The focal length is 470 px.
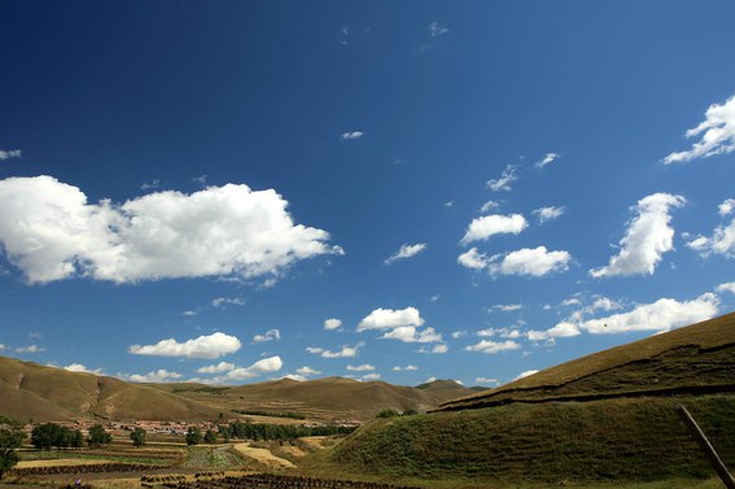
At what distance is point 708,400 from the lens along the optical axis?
196ft

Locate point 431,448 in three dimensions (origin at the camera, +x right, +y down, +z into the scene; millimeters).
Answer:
(10498, 34032, 78115)

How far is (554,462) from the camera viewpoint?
60.4 m

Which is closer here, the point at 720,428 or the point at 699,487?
the point at 699,487

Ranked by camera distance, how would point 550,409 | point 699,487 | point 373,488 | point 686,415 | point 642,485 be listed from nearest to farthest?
point 686,415, point 699,487, point 642,485, point 373,488, point 550,409

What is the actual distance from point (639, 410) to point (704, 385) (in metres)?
9.39

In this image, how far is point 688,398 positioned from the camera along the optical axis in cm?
6229

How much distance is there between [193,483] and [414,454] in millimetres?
35555

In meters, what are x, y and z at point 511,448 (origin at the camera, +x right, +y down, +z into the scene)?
(20.64, 29.36, 67.83)

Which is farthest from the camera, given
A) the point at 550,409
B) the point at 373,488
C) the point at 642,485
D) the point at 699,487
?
the point at 550,409

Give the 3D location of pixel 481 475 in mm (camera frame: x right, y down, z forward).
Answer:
(15390, 31343, 63653)

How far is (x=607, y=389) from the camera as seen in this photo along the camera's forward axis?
76521 millimetres

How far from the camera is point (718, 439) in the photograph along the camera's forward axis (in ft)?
170

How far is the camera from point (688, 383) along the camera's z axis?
67.1 metres

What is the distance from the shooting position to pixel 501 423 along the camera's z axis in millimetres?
76321

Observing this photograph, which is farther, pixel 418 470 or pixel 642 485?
pixel 418 470

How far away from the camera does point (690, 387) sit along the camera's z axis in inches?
2593

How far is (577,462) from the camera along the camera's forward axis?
5873cm

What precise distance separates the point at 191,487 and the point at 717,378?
74.6 m

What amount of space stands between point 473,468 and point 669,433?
2477 centimetres

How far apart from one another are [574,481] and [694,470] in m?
11.9

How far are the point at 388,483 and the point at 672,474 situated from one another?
118 ft

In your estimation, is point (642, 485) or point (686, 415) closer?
point (686, 415)
